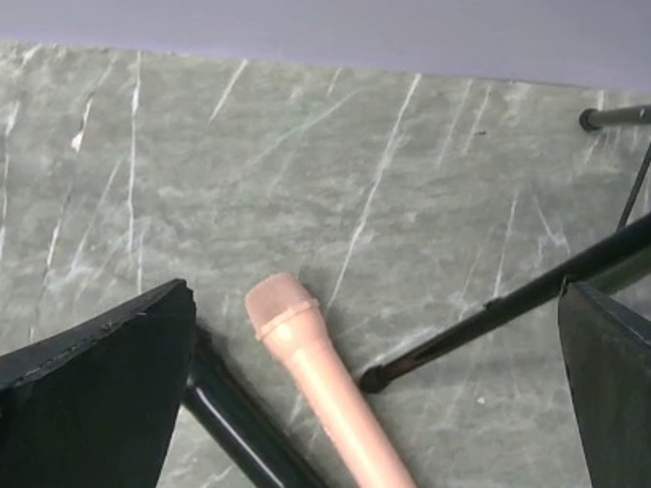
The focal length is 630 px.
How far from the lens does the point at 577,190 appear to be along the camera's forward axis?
0.50m

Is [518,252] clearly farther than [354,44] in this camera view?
No

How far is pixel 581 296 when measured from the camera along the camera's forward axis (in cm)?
12.6

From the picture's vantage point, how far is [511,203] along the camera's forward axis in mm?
501

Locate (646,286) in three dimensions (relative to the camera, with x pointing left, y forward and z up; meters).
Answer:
(-0.253, 0.475, -0.034)

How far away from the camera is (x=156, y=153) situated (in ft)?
1.74

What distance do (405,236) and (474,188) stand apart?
71 millimetres

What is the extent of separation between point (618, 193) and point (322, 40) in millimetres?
276

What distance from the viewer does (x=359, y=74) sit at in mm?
542

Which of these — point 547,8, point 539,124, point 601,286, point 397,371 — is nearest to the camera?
point 601,286

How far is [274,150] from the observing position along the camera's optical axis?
0.53 metres

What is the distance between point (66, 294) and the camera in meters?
0.50

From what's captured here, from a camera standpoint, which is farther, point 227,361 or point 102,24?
point 102,24

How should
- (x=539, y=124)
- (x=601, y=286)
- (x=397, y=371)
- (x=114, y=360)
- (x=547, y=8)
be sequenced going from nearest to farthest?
(x=114, y=360), (x=601, y=286), (x=397, y=371), (x=547, y=8), (x=539, y=124)

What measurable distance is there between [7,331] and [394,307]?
0.29 m

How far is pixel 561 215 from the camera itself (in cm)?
49.5

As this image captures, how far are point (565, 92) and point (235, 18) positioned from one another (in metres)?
0.28

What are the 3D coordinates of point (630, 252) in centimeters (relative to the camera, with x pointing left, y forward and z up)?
(-12.8, 25.2, -0.4)

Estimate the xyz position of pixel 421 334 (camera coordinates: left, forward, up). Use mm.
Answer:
(-73, 475, -68)

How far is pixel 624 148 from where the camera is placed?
0.51 meters

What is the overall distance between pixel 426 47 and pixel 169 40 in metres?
0.22

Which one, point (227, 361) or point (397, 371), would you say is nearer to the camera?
point (397, 371)

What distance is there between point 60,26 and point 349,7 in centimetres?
25.1
